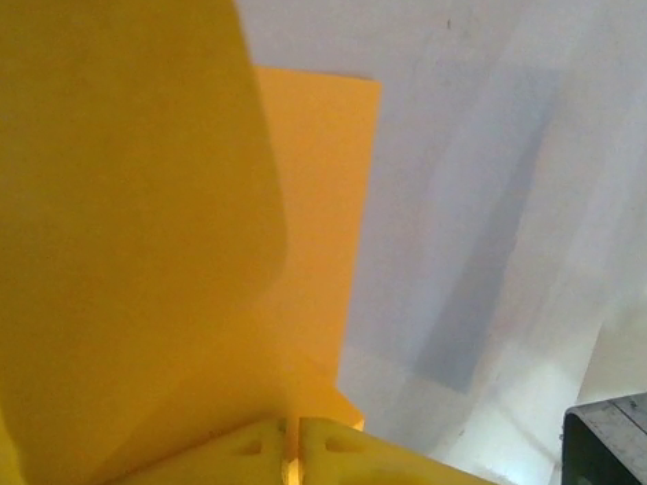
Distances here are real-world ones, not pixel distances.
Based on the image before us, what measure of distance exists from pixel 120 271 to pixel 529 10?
0.13 m

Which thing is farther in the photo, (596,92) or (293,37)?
(596,92)

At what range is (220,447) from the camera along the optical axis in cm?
7.7

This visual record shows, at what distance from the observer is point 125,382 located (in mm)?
63

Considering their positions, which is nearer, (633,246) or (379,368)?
(379,368)

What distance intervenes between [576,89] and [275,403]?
6.83 inches

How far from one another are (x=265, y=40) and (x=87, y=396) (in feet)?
0.16

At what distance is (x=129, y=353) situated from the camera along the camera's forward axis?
0.06 m

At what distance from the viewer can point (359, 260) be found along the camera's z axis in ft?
0.34

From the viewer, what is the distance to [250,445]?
0.260 feet

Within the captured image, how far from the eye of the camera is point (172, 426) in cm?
7.2

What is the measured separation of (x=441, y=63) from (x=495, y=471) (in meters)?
0.26

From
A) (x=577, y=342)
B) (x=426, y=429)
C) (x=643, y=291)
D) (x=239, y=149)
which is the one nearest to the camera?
(x=239, y=149)

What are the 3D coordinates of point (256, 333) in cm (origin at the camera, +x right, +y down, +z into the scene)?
(-1.0, 1.4, 8.2)

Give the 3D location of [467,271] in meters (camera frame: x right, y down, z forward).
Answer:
(0.042, 0.008, 0.161)

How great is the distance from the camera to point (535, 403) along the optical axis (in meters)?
0.35

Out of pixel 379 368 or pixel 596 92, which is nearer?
pixel 379 368

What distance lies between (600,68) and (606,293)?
1.111ft

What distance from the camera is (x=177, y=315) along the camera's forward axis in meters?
0.07

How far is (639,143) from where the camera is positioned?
0.40m

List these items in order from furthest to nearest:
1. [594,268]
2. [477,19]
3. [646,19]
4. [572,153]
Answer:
[594,268] > [646,19] > [572,153] > [477,19]

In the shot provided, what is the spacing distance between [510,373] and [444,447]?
7.4cm

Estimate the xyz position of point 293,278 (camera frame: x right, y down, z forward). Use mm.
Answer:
(-5, 6, 86)
